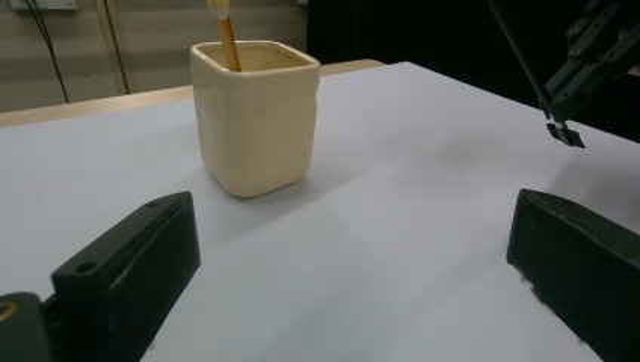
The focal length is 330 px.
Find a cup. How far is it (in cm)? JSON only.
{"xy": [255, 113], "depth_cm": 23.0}
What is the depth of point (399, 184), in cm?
32.4
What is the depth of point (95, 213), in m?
0.249
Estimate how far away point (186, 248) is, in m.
0.079
